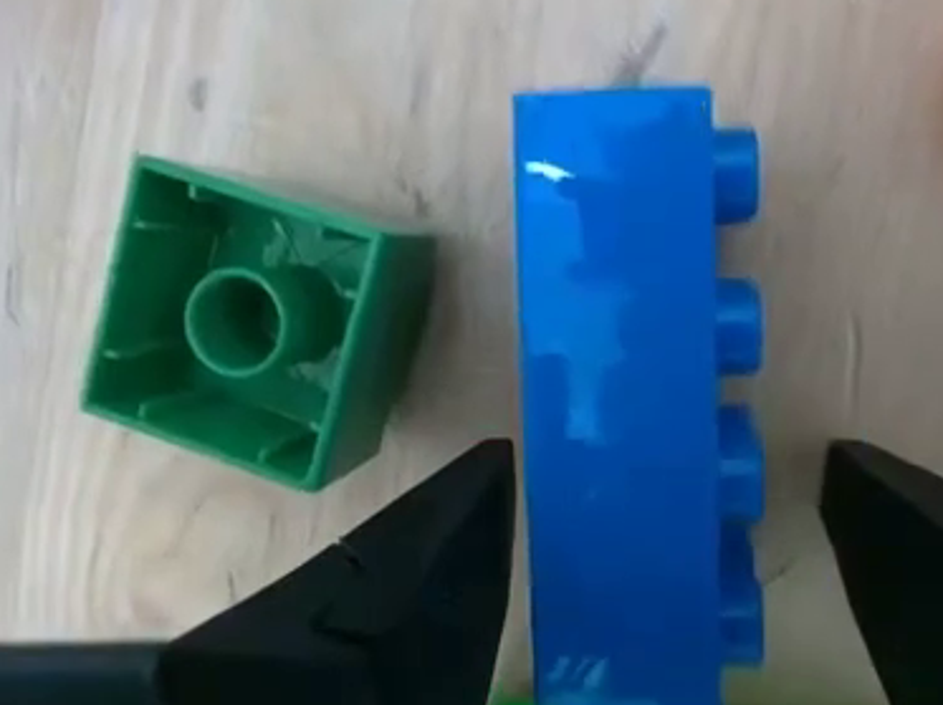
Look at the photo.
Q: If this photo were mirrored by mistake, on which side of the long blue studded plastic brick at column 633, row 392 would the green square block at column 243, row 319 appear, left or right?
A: Right.
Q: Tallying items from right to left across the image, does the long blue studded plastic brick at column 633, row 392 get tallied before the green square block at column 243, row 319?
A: Yes.
